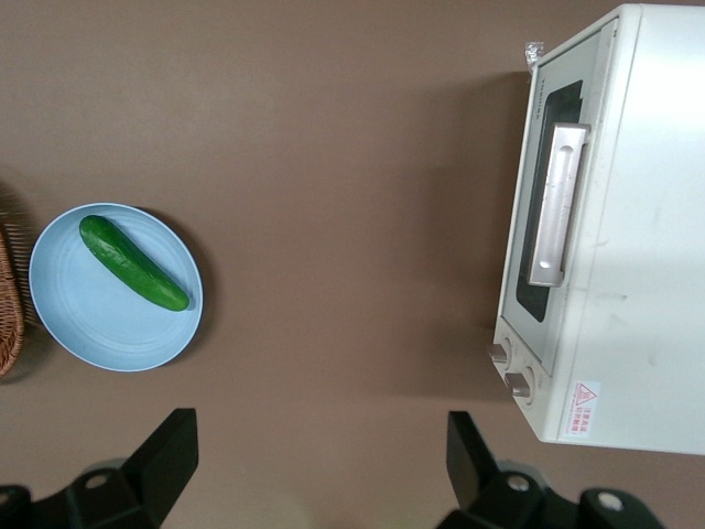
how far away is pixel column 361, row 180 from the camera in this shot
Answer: Approximately 53 cm
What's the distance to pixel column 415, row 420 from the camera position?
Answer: Approximately 60 cm
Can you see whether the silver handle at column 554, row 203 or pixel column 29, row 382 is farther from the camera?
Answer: Pixel column 29, row 382
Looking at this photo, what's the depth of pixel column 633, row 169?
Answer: Approximately 32 cm
